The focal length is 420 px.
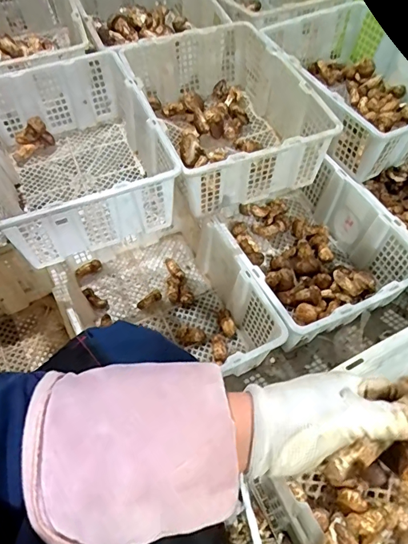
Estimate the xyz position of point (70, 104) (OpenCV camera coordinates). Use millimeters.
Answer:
(-328, -410, 1038)

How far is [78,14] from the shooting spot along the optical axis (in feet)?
3.559

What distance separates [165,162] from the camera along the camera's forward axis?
80.9 cm

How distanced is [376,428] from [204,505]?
0.131 m

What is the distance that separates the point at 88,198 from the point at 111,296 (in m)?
0.334

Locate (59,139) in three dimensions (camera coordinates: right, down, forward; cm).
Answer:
(-36.4, -33.2, 106.7)

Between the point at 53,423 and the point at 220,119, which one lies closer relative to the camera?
the point at 53,423

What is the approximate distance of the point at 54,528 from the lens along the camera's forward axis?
0.262 meters

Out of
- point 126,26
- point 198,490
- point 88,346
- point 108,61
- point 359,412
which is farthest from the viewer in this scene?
point 126,26

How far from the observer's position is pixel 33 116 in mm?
1007

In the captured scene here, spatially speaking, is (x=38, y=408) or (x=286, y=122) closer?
(x=38, y=408)

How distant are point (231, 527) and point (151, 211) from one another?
601 mm

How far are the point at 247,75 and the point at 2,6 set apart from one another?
30.78 inches

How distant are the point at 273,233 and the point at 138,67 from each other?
0.537m

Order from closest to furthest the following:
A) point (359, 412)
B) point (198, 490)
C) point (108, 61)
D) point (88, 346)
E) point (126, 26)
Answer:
point (198, 490)
point (359, 412)
point (88, 346)
point (108, 61)
point (126, 26)

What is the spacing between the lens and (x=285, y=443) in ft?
0.971

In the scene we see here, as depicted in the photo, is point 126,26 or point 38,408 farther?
point 126,26

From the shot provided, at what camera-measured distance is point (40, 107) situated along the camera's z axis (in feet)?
3.352

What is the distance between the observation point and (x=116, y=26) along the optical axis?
4.195 ft

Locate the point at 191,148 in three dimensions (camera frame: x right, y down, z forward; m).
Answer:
(-0.029, -0.287, 0.986)

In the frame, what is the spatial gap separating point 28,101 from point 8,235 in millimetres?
440

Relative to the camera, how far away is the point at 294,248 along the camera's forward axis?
1.081 m

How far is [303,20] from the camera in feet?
3.707
